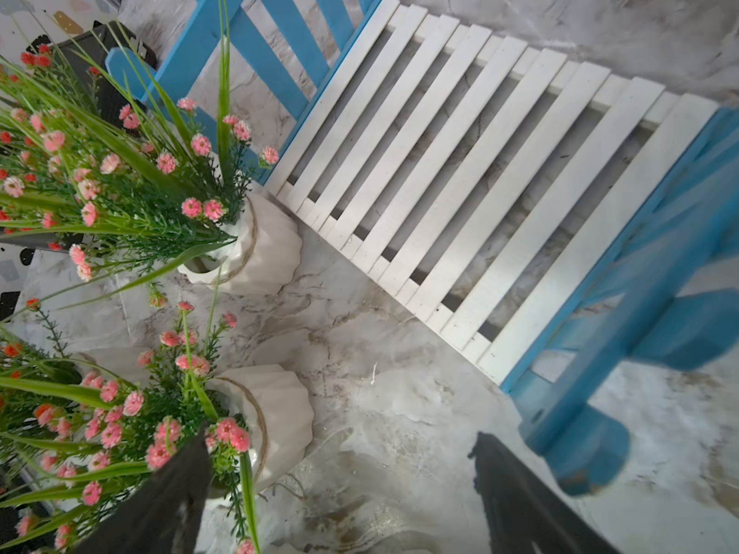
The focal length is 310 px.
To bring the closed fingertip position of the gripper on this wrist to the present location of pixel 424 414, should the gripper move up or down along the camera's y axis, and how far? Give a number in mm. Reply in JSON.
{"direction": "down", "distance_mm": 51}

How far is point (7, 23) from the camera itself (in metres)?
0.439

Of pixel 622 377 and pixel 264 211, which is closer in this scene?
pixel 622 377

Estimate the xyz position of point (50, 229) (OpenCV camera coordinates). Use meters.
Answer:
(-0.188, -0.026, 0.166)

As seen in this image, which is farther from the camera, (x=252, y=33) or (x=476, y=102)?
(x=476, y=102)

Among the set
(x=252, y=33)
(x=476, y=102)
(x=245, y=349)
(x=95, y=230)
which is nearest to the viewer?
(x=95, y=230)

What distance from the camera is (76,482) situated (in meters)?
0.168

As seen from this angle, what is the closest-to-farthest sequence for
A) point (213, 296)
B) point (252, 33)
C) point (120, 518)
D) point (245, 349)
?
point (120, 518), point (252, 33), point (245, 349), point (213, 296)

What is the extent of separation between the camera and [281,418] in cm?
23.4

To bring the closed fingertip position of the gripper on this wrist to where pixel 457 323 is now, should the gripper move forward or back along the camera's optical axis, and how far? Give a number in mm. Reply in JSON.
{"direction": "forward", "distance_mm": 140}

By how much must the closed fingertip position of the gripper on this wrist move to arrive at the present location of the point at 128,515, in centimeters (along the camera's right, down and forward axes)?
(-4.2, -0.4, -3.5)

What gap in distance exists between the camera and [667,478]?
203 millimetres

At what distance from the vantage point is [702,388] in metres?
0.205

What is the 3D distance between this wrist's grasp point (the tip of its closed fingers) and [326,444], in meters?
0.198

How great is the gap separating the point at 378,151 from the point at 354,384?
0.197 metres

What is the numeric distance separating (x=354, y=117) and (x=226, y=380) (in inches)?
9.54

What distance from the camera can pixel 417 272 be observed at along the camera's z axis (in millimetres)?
260

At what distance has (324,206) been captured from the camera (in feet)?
0.957

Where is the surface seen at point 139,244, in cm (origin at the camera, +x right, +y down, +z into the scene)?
(-14.1, -1.8, 17.8)

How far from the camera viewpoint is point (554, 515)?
0.067m

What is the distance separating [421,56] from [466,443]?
304 millimetres

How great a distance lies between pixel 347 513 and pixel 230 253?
0.724 ft

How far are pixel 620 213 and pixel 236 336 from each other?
33.6 cm

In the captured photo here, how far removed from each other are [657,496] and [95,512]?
12.97 inches

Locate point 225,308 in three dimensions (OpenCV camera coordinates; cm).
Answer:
(-16.0, 3.2, 33.0)

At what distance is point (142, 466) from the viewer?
0.538ft

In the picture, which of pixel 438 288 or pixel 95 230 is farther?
pixel 438 288
